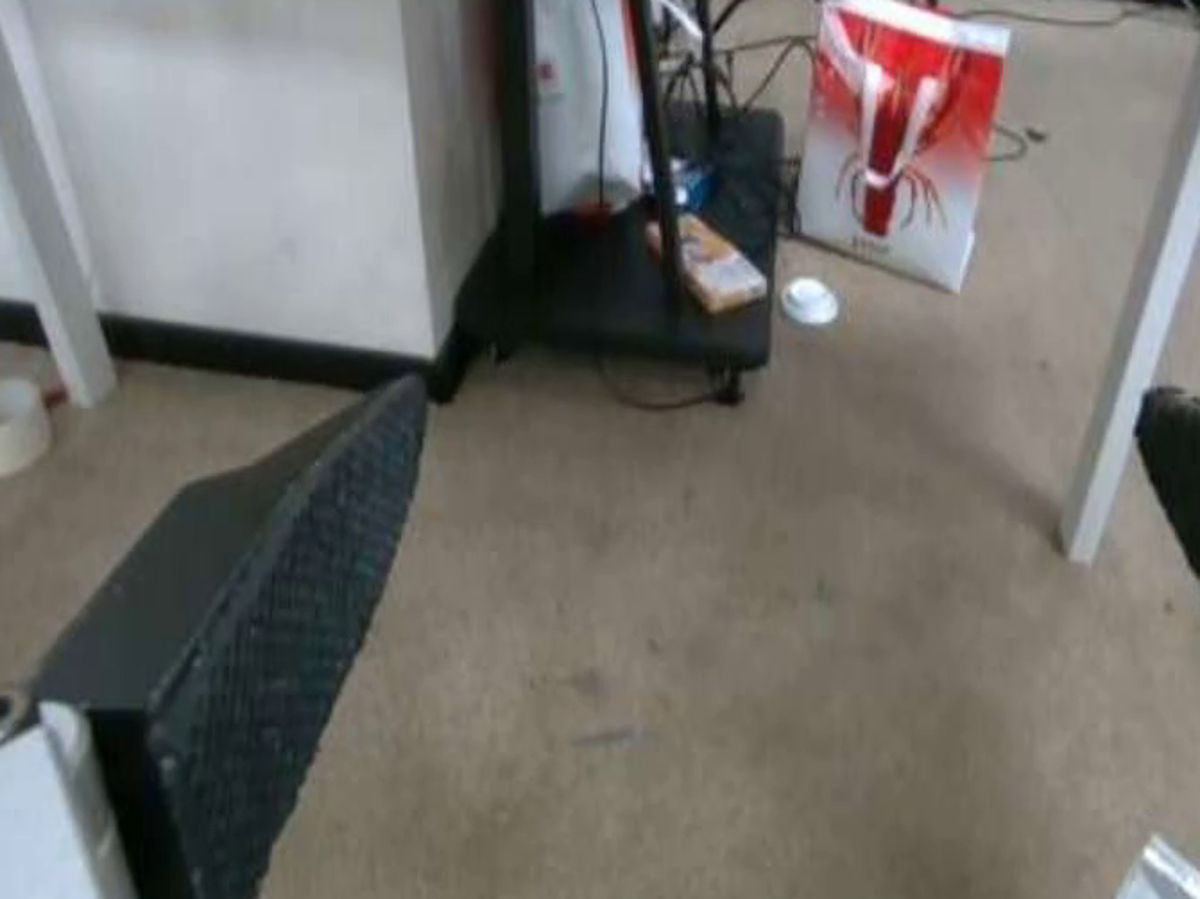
### Along the viewing direction, how far away is the red-and-white bag at x=908, y=76 in meters? Digits only.
1.33

### Along the viewing direction, how far away is the black rack at x=561, y=282 in meters? Digits only.
1.20

### Teleop here, how wide is the red-and-white bag at x=908, y=76 so I can set the jaws in meters? Digits only.
0.28

